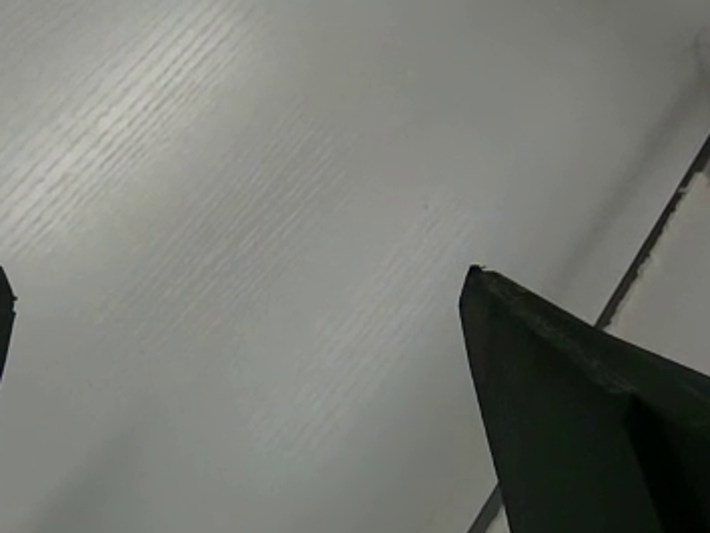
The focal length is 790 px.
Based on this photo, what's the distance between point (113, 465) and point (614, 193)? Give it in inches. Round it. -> 13 in.
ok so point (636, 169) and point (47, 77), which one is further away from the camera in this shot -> Point (636, 169).
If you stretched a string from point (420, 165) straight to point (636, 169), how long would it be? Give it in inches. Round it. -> 6 in.
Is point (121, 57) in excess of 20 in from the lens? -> No.
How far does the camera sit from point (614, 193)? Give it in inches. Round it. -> 20 in.
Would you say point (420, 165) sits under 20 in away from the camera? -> Yes.
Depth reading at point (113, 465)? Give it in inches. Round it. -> 13 in.
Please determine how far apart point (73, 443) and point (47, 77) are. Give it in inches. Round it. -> 6 in.
